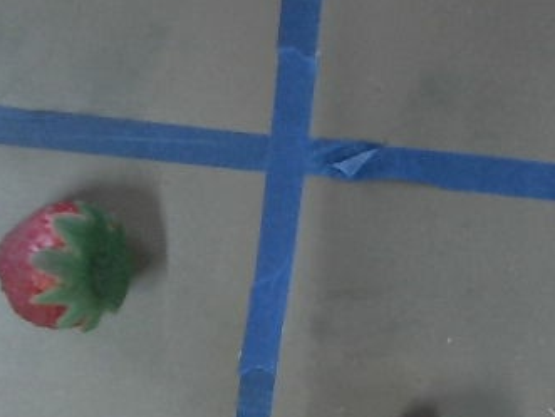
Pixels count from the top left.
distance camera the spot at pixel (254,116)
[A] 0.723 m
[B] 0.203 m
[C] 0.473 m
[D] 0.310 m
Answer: B
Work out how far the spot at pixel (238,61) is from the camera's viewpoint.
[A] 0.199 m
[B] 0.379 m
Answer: A
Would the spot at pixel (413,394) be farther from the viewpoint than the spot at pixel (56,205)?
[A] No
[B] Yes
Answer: B
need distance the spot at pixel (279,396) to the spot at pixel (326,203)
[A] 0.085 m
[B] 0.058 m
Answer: B
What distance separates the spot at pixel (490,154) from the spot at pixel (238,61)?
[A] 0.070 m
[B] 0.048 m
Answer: A
